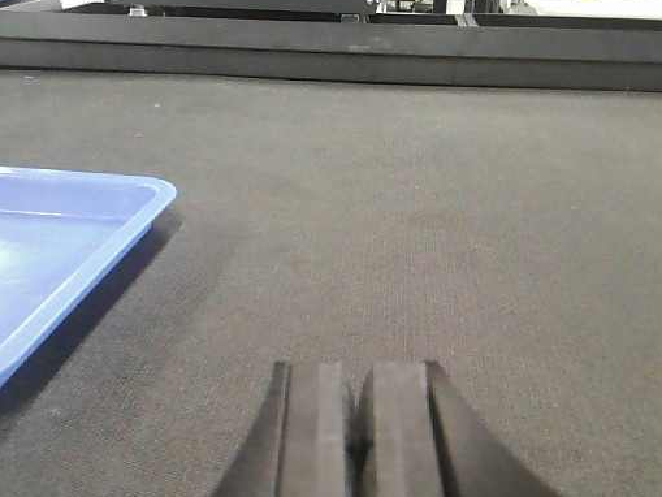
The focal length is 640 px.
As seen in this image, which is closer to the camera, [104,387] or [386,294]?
[104,387]

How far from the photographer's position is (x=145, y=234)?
483 mm

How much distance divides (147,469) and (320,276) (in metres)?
0.18

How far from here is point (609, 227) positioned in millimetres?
497

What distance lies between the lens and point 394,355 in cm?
35.2

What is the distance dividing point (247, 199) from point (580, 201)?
0.931 feet

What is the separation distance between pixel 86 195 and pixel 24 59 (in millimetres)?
571

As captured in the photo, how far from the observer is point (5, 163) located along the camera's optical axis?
24.55 inches

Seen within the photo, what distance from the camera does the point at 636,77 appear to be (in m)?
0.84

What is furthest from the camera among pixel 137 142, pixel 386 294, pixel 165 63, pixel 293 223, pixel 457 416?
pixel 165 63

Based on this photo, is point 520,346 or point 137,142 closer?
point 520,346

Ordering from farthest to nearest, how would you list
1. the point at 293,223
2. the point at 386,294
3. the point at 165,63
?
1. the point at 165,63
2. the point at 293,223
3. the point at 386,294

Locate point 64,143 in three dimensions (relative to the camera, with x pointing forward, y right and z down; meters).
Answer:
(0.682, -0.278, -0.110)

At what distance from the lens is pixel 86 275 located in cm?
36.7

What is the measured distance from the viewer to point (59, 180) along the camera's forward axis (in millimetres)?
491

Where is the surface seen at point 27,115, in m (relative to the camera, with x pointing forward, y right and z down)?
(0.779, -0.360, -0.159)

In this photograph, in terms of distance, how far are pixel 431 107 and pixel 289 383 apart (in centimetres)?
74.3

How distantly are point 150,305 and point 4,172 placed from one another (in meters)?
0.20

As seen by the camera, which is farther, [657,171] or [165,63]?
[165,63]

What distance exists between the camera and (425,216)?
51.5 centimetres

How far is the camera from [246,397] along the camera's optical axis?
0.32 m

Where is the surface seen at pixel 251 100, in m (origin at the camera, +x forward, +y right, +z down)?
(0.834, -0.103, -0.192)

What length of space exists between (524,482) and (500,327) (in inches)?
12.10
